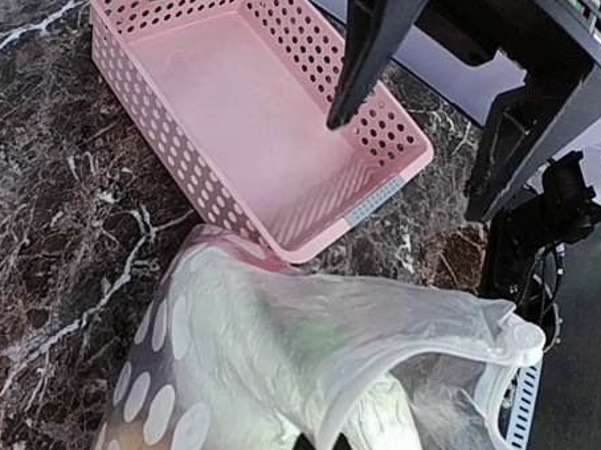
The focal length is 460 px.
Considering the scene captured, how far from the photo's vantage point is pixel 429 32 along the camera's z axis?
19.1 centimetres

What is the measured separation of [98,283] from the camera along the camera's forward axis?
0.33 metres

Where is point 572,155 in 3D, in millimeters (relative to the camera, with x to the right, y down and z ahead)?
(303, -76, 441)

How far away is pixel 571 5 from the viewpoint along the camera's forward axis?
139 mm

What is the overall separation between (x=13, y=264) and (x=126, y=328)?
0.333 ft

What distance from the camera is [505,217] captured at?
0.54 m

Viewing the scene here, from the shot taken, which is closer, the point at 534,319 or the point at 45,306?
the point at 45,306

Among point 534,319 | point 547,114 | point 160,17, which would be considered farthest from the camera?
point 534,319

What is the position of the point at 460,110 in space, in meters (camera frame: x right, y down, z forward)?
(0.241, -0.172, 0.643)

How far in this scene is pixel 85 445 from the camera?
274 millimetres

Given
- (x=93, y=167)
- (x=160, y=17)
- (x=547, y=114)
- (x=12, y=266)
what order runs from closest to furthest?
1. (x=547, y=114)
2. (x=12, y=266)
3. (x=93, y=167)
4. (x=160, y=17)

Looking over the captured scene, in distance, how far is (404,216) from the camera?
19.08 inches

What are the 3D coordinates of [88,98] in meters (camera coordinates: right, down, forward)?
(-0.196, -0.115, 0.377)

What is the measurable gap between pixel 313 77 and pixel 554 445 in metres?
0.52

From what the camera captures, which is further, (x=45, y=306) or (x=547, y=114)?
(x=45, y=306)

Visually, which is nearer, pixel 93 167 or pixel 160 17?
pixel 93 167

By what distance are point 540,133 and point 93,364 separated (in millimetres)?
316

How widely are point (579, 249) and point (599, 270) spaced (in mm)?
62

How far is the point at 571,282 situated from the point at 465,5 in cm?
55.1

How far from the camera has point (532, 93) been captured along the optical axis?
0.569ft

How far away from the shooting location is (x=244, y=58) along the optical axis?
473mm

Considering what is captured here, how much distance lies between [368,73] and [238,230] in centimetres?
21.0

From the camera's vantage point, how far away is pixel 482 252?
0.52 meters
